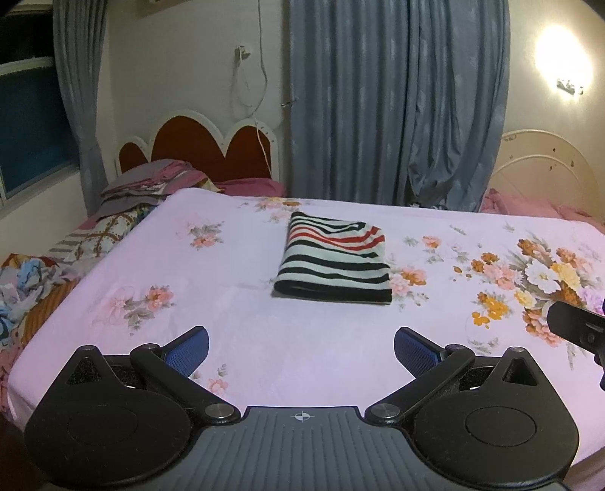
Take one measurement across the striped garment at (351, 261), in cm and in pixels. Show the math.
Real span ≈ 22.3 cm
Edges: (283, 252), (389, 267)
Span in the image = √((389 − 283)² + (267 − 252)²) = 107 px
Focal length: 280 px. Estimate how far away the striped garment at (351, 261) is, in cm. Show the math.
Depth = focal length × real span / span in the image = 280 × 22.3 / 107 = 58.4 cm
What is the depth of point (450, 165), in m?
1.528
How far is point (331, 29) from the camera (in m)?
1.315
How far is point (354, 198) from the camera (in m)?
1.877
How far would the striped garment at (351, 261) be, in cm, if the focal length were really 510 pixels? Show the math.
Depth = focal length × real span / span in the image = 510 × 22.3 / 107 = 106.3 cm
